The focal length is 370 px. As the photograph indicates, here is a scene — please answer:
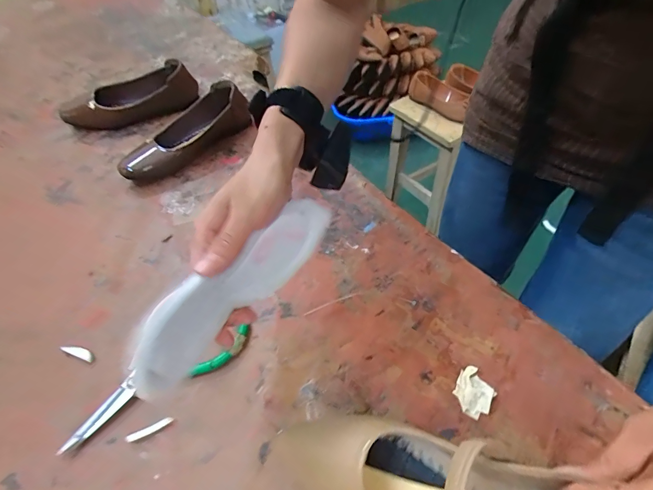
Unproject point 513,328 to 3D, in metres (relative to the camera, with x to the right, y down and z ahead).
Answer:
(0.190, 0.085, 0.376)

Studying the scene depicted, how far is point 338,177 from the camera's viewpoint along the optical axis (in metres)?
0.338

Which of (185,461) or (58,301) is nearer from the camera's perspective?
(185,461)

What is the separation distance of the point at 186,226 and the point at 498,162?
1.431 ft

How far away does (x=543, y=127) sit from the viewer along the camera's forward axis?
0.433 meters

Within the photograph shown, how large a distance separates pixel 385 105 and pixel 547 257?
1097mm

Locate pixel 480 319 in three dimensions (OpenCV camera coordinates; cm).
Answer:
(16.1, 7.8, 38.7)

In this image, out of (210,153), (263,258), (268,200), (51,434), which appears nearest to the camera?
(268,200)

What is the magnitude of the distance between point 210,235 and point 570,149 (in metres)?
0.417

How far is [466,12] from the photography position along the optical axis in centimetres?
221.0

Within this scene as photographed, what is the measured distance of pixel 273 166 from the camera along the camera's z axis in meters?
0.271

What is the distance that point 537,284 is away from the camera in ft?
1.928

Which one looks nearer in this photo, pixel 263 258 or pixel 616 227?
pixel 263 258

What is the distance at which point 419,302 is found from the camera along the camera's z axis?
406 millimetres

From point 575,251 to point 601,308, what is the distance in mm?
82

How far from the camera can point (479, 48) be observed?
7.423 ft

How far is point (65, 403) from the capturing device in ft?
1.171

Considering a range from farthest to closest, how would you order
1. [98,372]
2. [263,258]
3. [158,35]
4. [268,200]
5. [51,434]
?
[158,35] → [98,372] → [51,434] → [263,258] → [268,200]

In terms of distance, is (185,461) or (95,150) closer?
(185,461)

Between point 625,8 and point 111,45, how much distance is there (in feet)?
3.346

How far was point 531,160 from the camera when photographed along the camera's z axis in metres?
0.467

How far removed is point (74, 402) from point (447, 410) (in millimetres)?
353

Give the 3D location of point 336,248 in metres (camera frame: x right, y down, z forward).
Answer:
(0.012, 0.004, 0.461)
